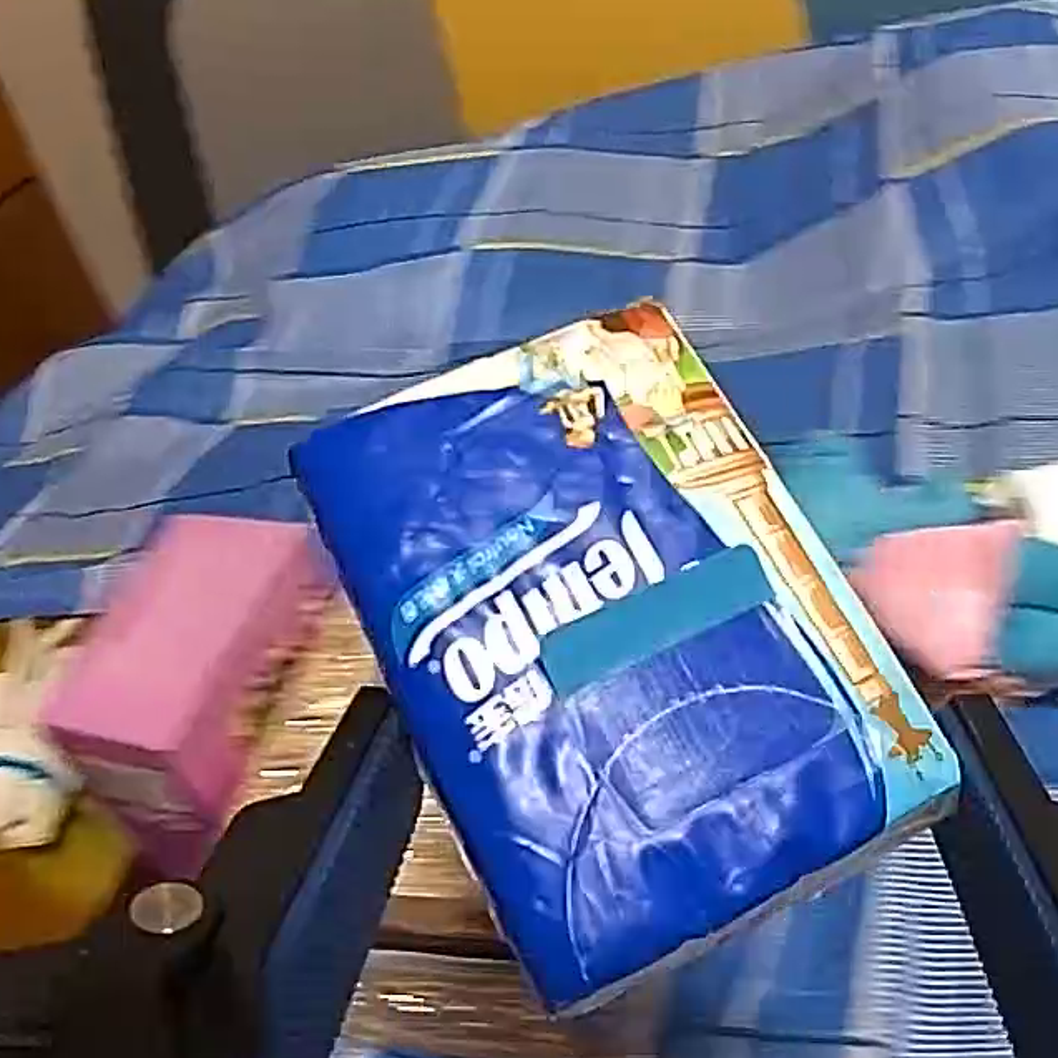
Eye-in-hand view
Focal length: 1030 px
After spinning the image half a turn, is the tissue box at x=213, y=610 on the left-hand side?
No
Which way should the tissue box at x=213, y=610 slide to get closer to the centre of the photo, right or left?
Right
